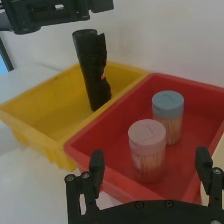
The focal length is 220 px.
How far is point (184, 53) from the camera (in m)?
0.43
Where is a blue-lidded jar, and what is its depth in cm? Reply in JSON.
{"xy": [168, 115], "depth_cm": 34.2}
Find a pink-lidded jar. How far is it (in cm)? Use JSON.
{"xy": [146, 149], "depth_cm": 28.2}
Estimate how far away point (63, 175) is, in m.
0.34
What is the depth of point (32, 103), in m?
0.44
